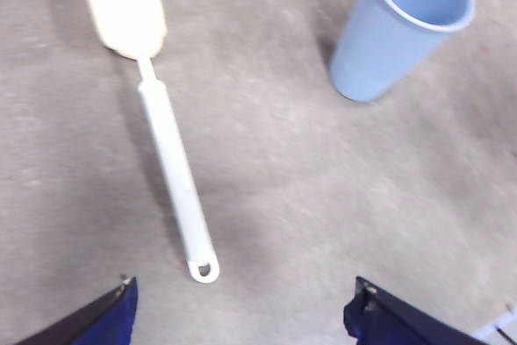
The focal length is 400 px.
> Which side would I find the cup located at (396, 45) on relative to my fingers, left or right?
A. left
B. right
B
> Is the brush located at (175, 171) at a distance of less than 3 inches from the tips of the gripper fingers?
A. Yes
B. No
B
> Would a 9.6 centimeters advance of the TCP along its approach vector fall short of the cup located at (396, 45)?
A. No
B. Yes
B
